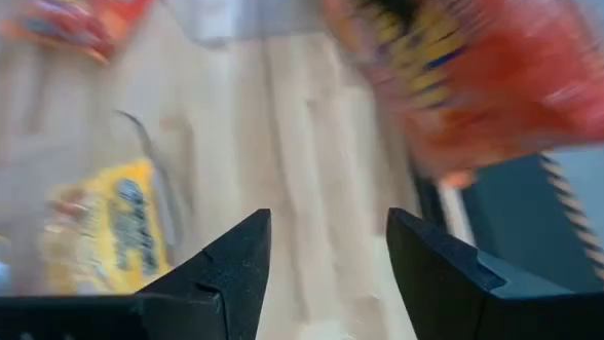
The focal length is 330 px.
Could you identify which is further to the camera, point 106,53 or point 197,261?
point 106,53

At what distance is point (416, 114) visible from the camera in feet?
0.521

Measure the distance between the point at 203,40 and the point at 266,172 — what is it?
0.639 feet

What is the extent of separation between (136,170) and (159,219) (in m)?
0.056

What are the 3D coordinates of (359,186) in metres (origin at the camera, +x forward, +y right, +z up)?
(0.350, 0.060, -0.017)

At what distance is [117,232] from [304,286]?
0.182 meters

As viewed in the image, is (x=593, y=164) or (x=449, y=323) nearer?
(x=449, y=323)

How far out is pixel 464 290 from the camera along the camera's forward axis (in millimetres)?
64

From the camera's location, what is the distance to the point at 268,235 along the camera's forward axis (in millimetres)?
99

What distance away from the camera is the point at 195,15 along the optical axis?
43.2 cm

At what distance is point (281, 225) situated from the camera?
341 millimetres

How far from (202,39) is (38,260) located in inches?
12.05

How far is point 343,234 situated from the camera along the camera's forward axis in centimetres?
33.5

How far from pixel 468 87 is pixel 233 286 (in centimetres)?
11.6

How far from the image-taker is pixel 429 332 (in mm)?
78

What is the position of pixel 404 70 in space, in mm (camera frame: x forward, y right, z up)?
(149, 46, 45)

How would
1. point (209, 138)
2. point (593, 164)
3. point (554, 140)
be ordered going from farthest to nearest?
point (593, 164)
point (209, 138)
point (554, 140)

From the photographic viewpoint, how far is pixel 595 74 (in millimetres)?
104

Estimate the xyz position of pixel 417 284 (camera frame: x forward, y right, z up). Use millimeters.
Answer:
(84, 29, -29)

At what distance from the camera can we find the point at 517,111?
120mm

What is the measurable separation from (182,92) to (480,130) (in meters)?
0.346

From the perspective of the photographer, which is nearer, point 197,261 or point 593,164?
point 197,261

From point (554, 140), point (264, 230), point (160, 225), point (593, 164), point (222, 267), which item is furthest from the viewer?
point (593, 164)
